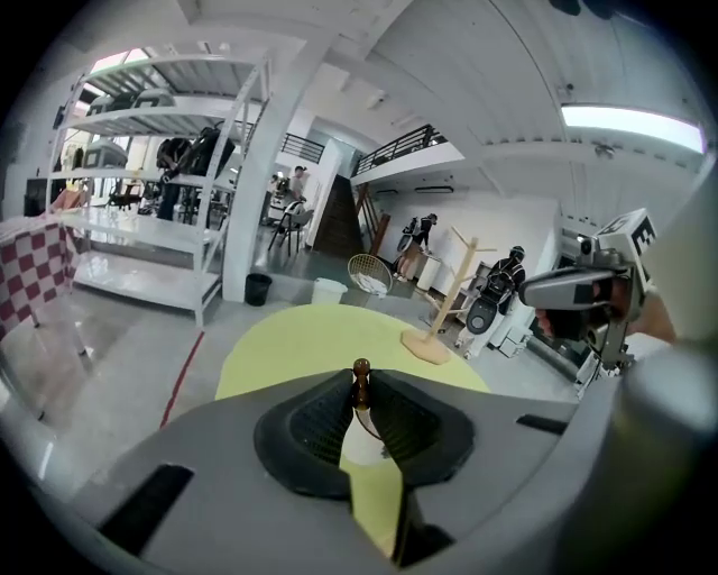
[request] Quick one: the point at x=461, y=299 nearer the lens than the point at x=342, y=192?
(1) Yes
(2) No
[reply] 1
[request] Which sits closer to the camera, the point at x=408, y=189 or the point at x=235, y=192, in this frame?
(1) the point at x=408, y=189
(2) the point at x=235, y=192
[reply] 2
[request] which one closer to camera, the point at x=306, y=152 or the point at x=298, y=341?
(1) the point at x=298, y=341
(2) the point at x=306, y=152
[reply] 1
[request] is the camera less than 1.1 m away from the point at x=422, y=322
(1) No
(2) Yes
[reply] 1
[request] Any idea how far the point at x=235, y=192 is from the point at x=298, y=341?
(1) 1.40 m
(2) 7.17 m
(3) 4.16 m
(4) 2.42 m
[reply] 1
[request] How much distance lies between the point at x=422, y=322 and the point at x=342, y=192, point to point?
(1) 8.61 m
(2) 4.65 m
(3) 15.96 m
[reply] 2
